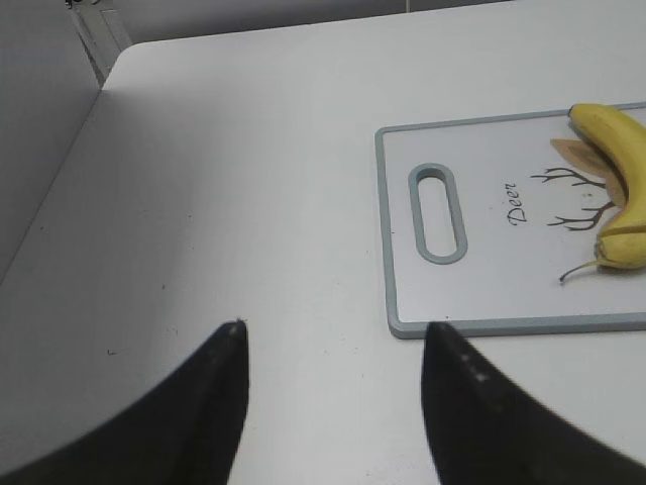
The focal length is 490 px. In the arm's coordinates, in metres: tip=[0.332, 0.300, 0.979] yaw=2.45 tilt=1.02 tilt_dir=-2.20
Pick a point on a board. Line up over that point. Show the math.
Board: at (486, 303)
Spot straight below the gripper: below the image
Gap right in the image: about 0.094 m
Gap up in the image: about 0.127 m
Image right, in the arm's axes = (cos(yaw), sin(yaw)) = (cos(2.45), sin(2.45)) = (-0.770, 0.638)
Image up, in the arm's axes = (-sin(yaw), cos(yaw)) = (-0.638, -0.770)
Move = gap right * image right + gap up * image up = 0.094 * (-0.770, 0.638) + 0.127 * (-0.638, -0.770) = (-0.153, -0.038) m
New position = tip + move = (0.332, 0.300) + (-0.153, -0.038) = (0.179, 0.262) m
Distance to move = sqrt((-0.153)^2 + (-0.038)^2) = 0.158 m
Lined up before moving (within 0.02 m)? 0.158 >= 0.02, so no
